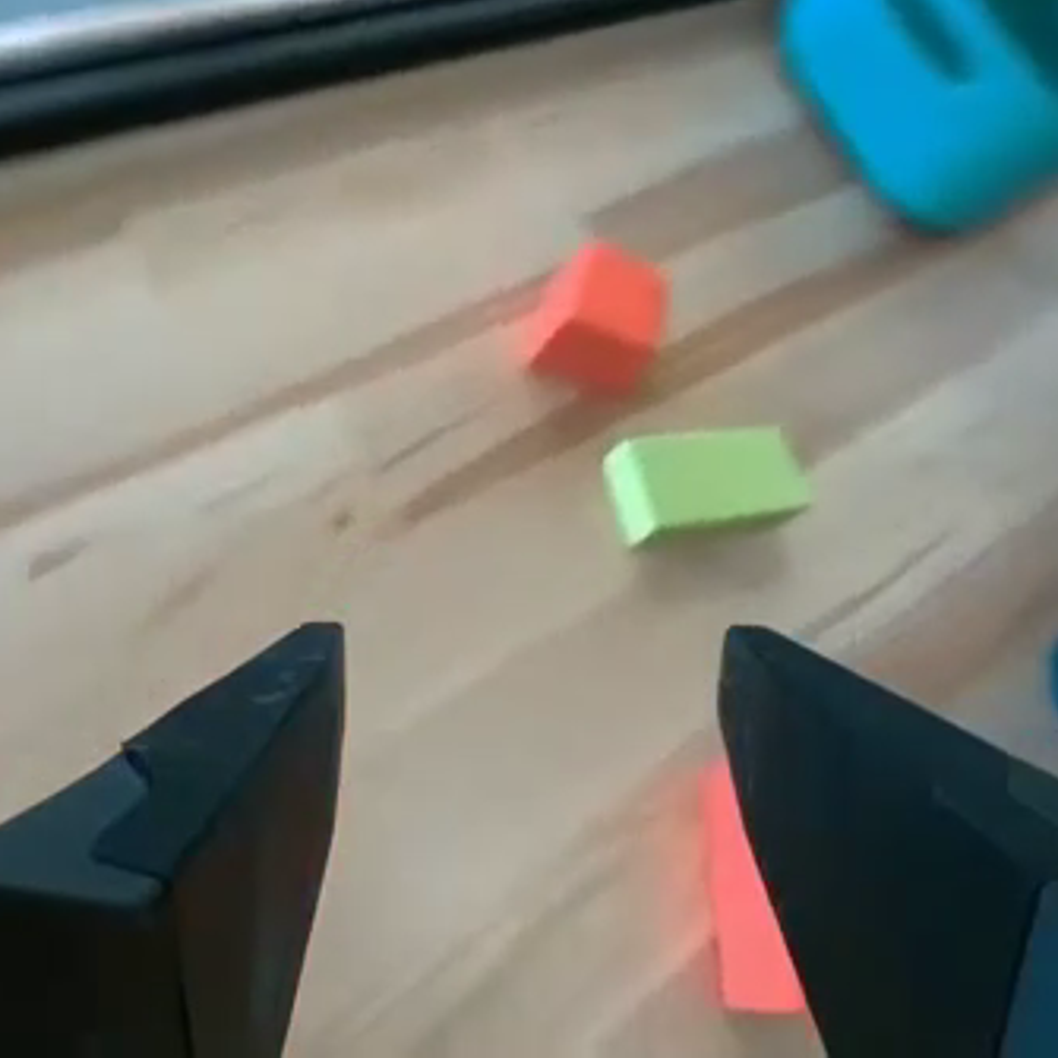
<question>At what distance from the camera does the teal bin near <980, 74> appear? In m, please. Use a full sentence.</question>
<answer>From where the picture was taken, the teal bin near <980, 74> is about 0.356 m away.</answer>
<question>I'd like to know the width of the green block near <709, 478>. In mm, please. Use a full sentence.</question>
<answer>To fit around the green block near <709, 478>, the fingers should spread 30 mm.</answer>
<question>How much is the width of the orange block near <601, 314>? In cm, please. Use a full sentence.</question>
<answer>The true width of the orange block near <601, 314> is 3.9 cm.</answer>
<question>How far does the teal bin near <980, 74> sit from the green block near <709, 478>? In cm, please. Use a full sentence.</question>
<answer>As the crow flies, the green block near <709, 478> to the teal bin near <980, 74> is 18.5 cm.</answer>
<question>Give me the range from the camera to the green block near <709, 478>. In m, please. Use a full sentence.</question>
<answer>The z-distance from the camera to the green block near <709, 478> is 0.308 m.</answer>
